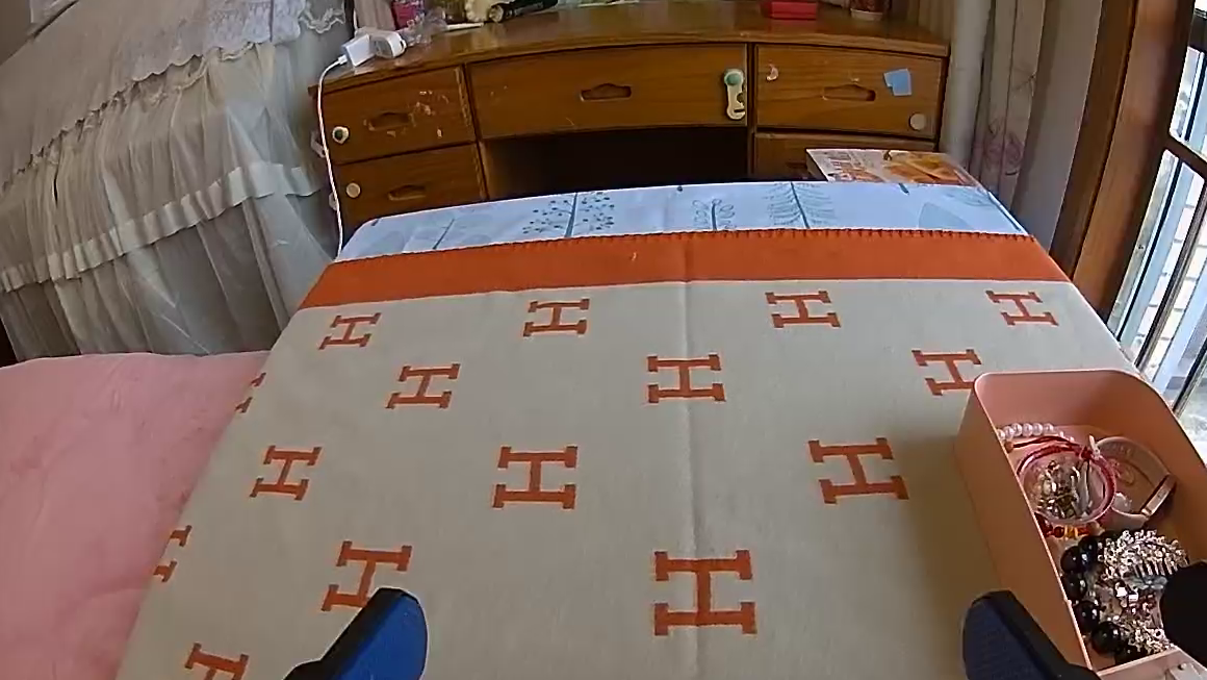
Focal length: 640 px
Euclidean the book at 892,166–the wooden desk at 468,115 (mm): 740
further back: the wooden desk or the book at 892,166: wooden desk
